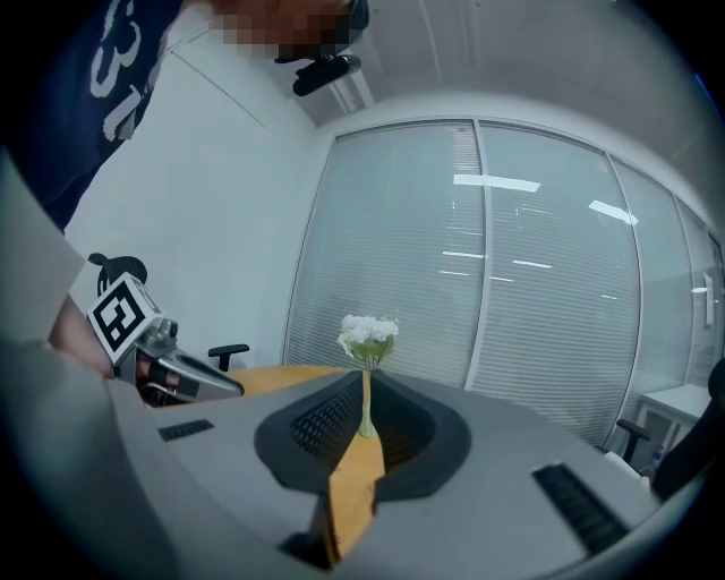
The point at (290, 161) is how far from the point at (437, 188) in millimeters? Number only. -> 1094
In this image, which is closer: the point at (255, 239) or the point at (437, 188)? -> point at (437, 188)
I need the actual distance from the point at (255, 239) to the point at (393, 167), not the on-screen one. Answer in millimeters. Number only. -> 979
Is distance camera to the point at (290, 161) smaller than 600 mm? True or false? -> False
